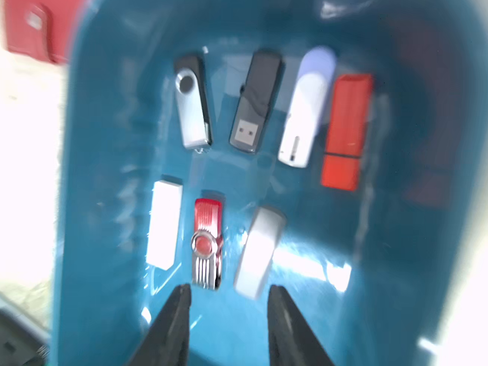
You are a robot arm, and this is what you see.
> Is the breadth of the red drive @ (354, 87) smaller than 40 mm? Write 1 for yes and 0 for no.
1
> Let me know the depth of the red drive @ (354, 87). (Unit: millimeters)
129 mm, roughly.
